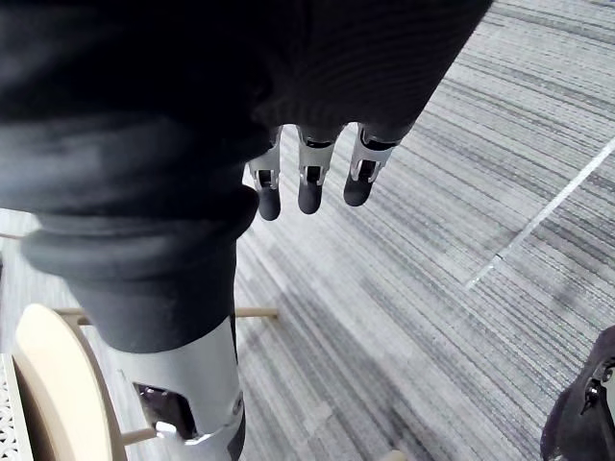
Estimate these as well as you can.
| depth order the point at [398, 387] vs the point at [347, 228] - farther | The point at [347, 228]. |
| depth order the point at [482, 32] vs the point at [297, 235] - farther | The point at [297, 235]. |
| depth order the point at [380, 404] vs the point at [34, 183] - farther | The point at [380, 404]. |
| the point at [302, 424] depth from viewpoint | 59.0 centimeters. |
